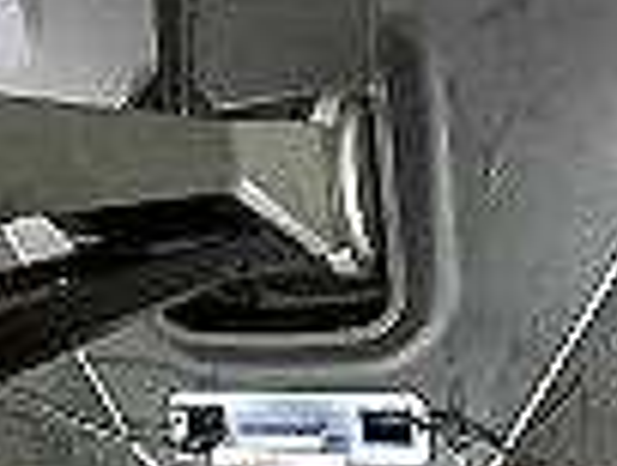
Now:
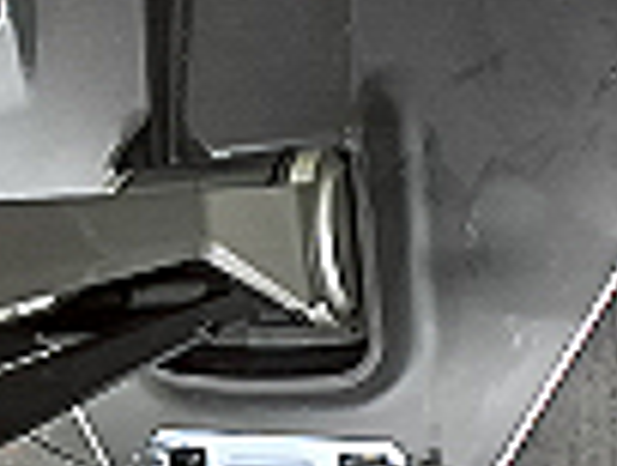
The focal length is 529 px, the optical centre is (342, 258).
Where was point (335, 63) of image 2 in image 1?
[351, 10]
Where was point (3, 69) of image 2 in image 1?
[4, 27]
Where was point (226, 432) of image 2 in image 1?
[245, 390]
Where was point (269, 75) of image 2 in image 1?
[281, 25]
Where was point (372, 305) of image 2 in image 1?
[395, 255]
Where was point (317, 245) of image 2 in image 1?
[341, 189]
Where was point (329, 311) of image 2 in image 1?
[353, 259]
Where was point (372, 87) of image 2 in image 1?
[390, 30]
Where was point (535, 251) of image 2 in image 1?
[561, 195]
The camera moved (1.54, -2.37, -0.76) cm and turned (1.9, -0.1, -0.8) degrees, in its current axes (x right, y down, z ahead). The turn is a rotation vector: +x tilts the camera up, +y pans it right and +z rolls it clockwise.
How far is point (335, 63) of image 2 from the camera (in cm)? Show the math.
In image 1: (351, 10)
Lens distortion: small
Corrected for the turn = (351, 10) rotated by (-1.9, 0.1, 0.8) degrees = (355, 31)
Parallax in y = 31 - 63 = -32 px
Pixels from centre = 31 - 258 = -227 px
Depth = (focal length * move down - pixels from centre * move ahead) / parallax = (529 * (-2.37) - (-227) * (-0.76)) / (-32) = (-1253.73 - 172.52) / (-32) = -1426.25 / (-32) = 44.6 cm
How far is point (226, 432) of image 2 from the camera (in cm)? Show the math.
In image 1: (245, 390)
Lens distortion: small
Corrected for the turn = (245, 390) rotated by (-1.9, 0.1, 0.8) degrees = (243, 407)
Parallax in y = 407 - 432 = -25 px
Pixels from centre = 407 - 258 = 149 px
Depth = (focal length * move down - pixels from centre * move ahead) / parallax = (529 * (-2.37) - 149 * (-0.76)) / (-25) = (-1253.73 - (-113.24)) / (-25) = -1140.49 / (-25) = 45.6 cm
